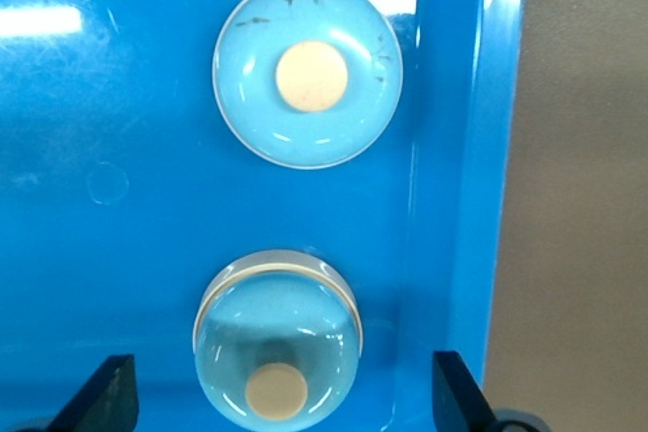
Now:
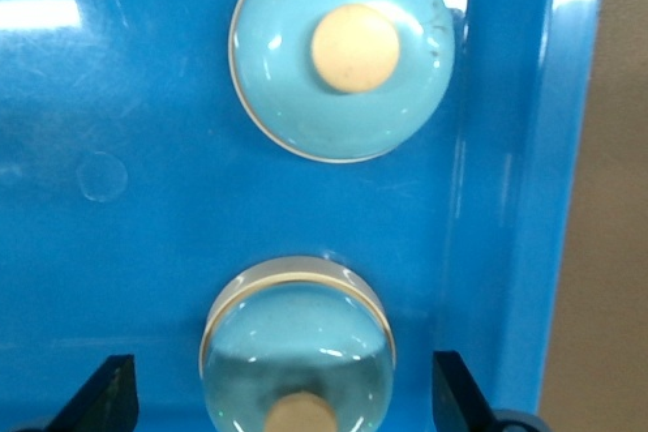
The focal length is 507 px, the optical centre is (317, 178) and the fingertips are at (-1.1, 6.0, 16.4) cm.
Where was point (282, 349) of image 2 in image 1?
[262, 328]
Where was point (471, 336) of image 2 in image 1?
[428, 316]
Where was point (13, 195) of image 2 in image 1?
[31, 200]
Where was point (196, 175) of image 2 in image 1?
[188, 180]
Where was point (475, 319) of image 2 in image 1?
[431, 301]
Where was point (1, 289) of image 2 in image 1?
[20, 282]
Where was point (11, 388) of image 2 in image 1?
[25, 370]
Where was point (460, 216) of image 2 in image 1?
[416, 211]
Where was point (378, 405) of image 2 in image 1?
[345, 376]
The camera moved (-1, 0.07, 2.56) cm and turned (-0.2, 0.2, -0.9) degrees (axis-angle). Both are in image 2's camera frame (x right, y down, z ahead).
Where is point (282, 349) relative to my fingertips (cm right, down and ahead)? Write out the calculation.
Same point in image 1: (262, 328)
Lens distortion: small
With the camera's turn undone = (262, 328) rotated by (0.2, -0.2, 0.9) degrees = (258, 325)
Parallax in x = 258 - 282 = -24 px
Pixels from centre = 258 - 317 = -59 px
Depth = (focal length · move right - pixels from centre · move ahead) / parallax = (507 · (-1) - (-59) · 2.56) / (-24) = (-507 - (-151.04)) / (-24) = -355.96 / (-24) = 14.8 cm
Right of the camera = (x - centre x) · depth / focal length = (282 - 317) · 14.8 / 507 = -1.0 cm
Down from the camera = (y - centre y) · depth / focal length = (349 - 178) · 14.8 / 507 = 5.0 cm
Offset = (right, down, depth) - fingertips = (-1.0, 5.0, 14.8) - (-1.1, 6.0, 16.4) = (0.1, -1.0, -1.6) cm
Between the fingers? maybe
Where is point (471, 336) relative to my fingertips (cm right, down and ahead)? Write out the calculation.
Same point in image 1: (428, 316)
Lens distortion: small
With the camera's turn undone = (428, 316) rotated by (0.2, -0.2, 0.9) degrees = (424, 316)
Parallax in x = 424 - 471 = -47 px
Pixels from centre = 424 - 317 = 107 px
Depth = (focal length · move right - pixels from centre · move ahead) / parallax = (507 · (-1) - 107 · 2.56) / (-47) = (-507 - 273.92) / (-47) = -780.92 / (-47) = 16.6 cm
Right of the camera = (x - centre x) · depth / focal length = (471 - 317) · 16.6 / 507 = 5.0 cm
Down from the camera = (y - centre y) · depth / focal length = (336 - 178) · 16.6 / 507 = 5.2 cm
Offset = (right, down, depth) - fingertips = (5.0, 5.2, 16.6) - (-1.1, 6.0, 16.4) = (6.1, -0.8, 0.2) cm
Between the fingers? no
